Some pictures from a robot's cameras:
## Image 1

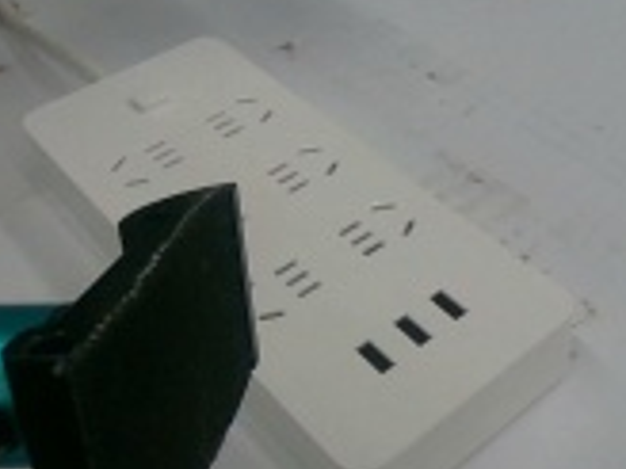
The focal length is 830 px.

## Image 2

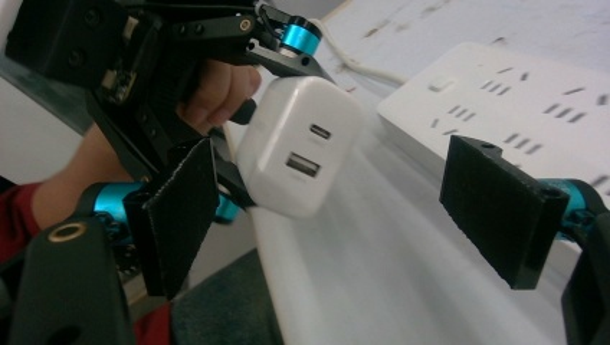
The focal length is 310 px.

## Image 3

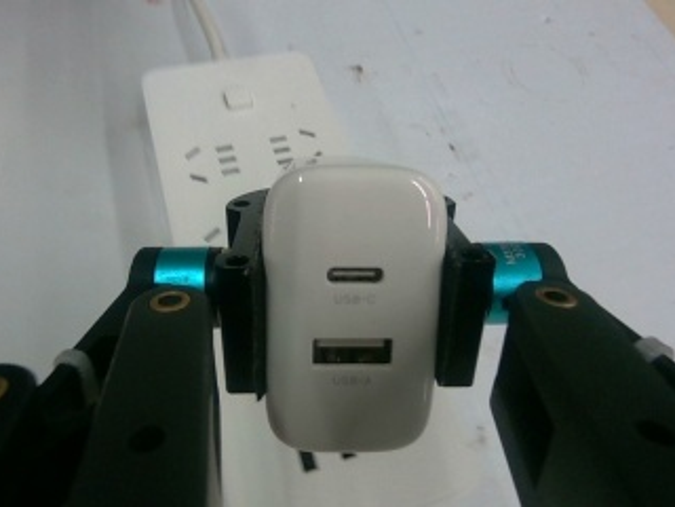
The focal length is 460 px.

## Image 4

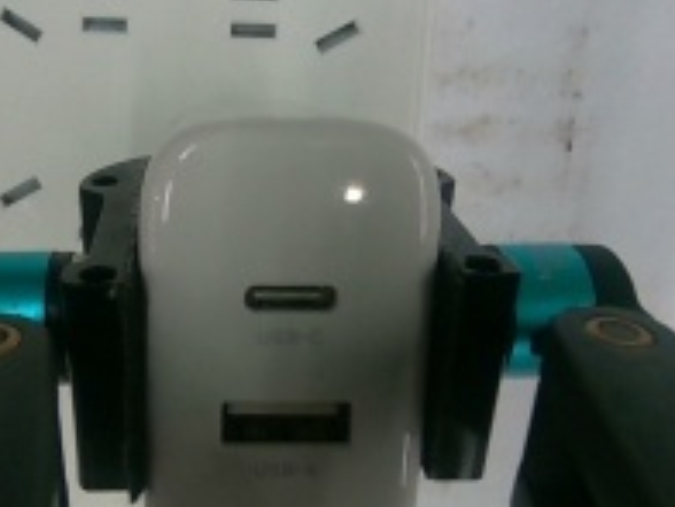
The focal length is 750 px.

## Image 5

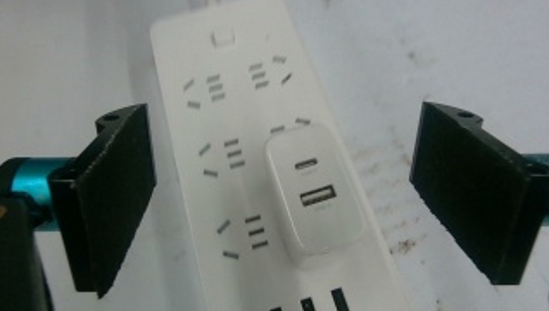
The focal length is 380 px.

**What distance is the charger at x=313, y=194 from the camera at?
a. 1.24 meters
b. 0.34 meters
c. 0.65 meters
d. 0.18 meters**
d

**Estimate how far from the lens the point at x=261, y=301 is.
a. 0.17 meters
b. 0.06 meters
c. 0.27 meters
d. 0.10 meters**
a

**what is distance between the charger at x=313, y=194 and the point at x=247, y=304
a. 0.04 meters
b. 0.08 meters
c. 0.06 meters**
c

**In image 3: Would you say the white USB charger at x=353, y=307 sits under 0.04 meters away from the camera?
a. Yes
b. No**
b

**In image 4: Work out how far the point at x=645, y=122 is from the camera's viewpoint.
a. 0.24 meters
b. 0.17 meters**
b

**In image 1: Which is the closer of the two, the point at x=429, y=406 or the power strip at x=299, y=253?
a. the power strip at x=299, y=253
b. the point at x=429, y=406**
b

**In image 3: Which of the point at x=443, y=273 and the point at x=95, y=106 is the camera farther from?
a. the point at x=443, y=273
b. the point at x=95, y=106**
b

